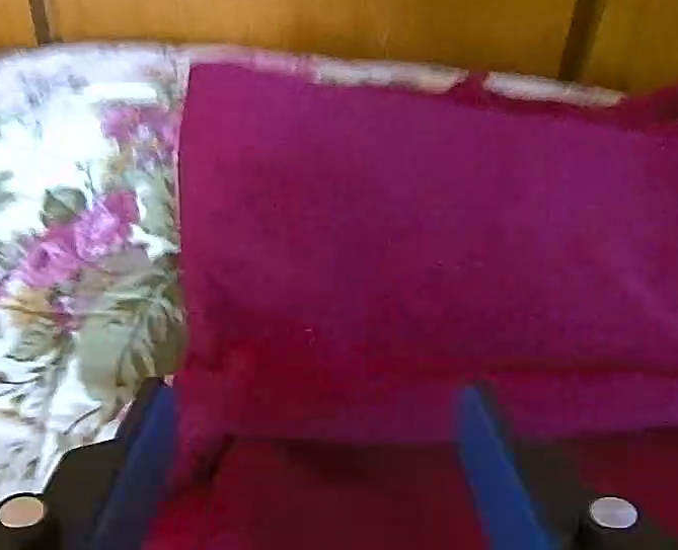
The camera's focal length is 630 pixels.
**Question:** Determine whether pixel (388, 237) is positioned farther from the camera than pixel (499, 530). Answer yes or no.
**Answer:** Yes.

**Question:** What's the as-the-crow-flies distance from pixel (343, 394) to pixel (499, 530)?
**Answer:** About 8.7 centimeters.

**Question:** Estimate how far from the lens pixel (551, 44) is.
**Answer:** About 36.8 centimeters.

